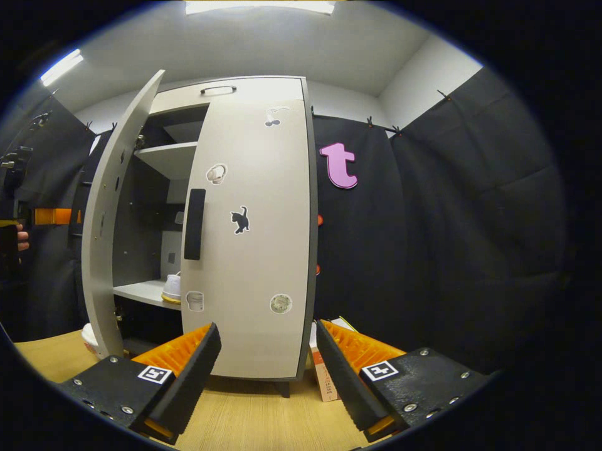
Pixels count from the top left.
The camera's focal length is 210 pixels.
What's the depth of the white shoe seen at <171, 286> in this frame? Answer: 15.2 inches
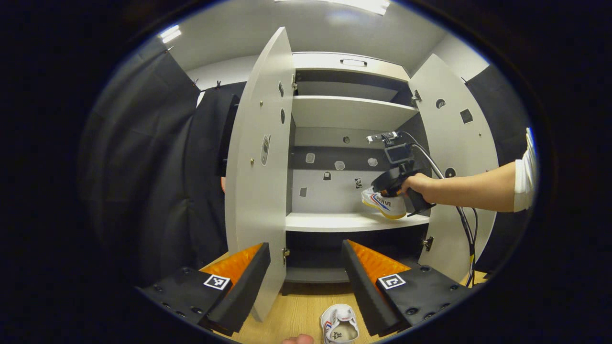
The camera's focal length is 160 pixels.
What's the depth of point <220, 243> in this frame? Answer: 33.4 inches
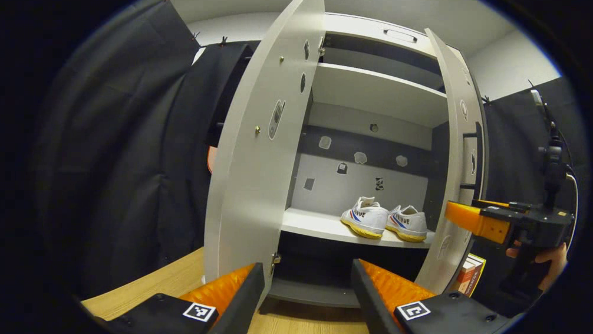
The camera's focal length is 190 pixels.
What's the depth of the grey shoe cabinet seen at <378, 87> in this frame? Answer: 18.9 inches
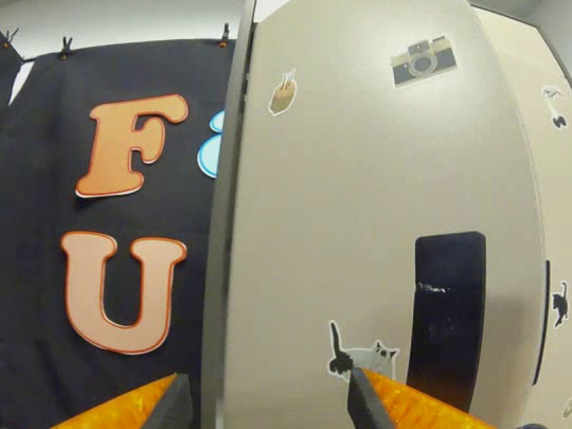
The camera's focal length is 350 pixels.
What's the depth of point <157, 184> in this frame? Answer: 30.4 inches
